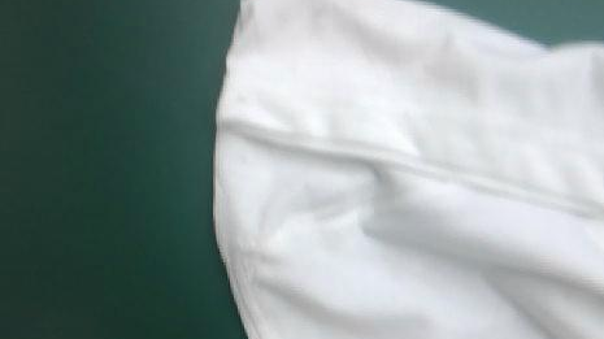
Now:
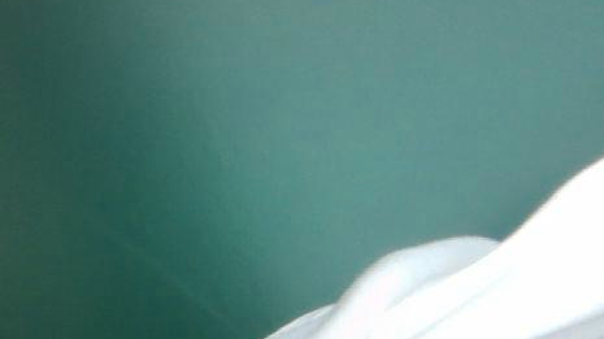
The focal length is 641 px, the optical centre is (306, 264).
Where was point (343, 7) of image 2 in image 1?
out of view
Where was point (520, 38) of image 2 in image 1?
out of view
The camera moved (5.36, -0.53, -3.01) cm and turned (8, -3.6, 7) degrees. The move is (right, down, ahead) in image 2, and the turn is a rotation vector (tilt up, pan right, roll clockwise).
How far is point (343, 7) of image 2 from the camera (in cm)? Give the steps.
In image 1: out of view, so can't triangulate
Depth ≈ 31.2 cm
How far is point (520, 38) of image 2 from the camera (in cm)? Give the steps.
In image 1: out of view, so can't triangulate
Depth ≈ 30.6 cm
